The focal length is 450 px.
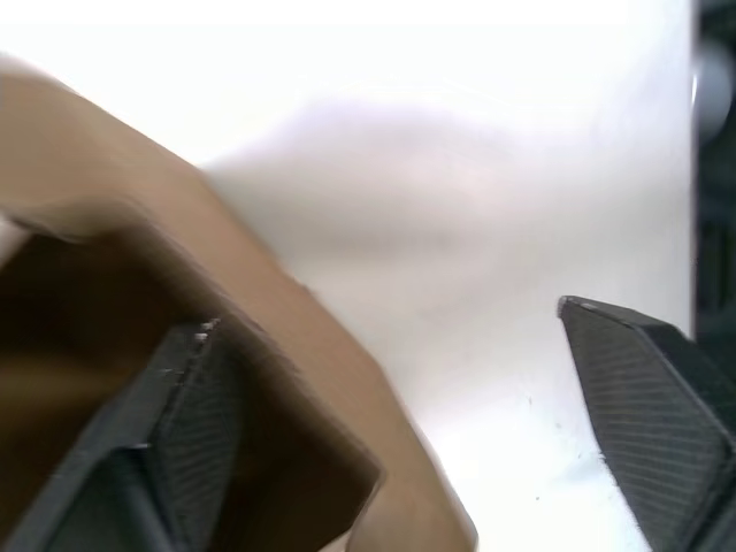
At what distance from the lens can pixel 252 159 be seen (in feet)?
0.509

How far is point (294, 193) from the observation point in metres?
0.158

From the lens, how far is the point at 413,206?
16.6cm

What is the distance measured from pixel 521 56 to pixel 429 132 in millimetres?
47

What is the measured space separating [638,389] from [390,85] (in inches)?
5.16

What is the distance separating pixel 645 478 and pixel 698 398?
1.9cm

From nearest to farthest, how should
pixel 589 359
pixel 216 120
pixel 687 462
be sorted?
pixel 687 462
pixel 589 359
pixel 216 120

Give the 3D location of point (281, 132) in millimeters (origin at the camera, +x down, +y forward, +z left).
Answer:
(-48, 157, 29)

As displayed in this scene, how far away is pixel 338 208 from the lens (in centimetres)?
16.1

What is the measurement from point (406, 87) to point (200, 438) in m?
0.138

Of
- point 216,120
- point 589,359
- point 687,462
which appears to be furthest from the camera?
point 216,120

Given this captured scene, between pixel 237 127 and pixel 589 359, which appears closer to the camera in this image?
pixel 589 359

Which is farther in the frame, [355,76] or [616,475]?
[355,76]

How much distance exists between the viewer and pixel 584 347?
0.287ft

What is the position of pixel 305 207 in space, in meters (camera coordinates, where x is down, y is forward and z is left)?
(-0.023, 0.159, 0.021)

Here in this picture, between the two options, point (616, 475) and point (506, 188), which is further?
point (506, 188)

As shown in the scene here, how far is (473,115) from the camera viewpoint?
16.9 cm

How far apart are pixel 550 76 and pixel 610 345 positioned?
0.133 m

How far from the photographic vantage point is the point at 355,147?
0.162 m

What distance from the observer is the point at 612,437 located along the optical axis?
0.079m

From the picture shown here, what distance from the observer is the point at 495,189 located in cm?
17.1

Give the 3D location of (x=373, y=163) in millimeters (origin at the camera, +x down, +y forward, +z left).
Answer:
(-39, 163, -2)

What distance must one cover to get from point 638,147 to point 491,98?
0.214ft
